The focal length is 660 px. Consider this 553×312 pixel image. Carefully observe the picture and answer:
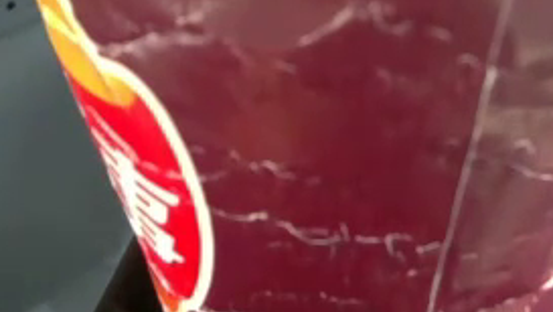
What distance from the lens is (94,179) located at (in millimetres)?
324

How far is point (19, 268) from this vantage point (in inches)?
11.32

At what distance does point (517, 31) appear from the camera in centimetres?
3.8

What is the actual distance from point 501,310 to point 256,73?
3.1cm

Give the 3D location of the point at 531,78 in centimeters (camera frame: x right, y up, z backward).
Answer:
(1.6, 0.5, -4.0)

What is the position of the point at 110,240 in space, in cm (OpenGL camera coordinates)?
(-7.4, -3.8, -30.3)

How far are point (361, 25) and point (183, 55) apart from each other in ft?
0.037

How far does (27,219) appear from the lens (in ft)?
0.998

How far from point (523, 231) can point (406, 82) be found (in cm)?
1.7

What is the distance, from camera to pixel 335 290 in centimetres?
5.5

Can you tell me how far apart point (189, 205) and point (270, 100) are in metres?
0.013

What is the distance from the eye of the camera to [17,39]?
1.237 feet

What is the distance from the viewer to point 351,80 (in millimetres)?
41

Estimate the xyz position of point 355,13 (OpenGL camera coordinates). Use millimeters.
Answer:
(5, 8, -38)

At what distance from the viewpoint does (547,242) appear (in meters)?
0.051

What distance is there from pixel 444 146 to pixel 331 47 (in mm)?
11

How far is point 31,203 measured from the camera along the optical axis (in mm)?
310
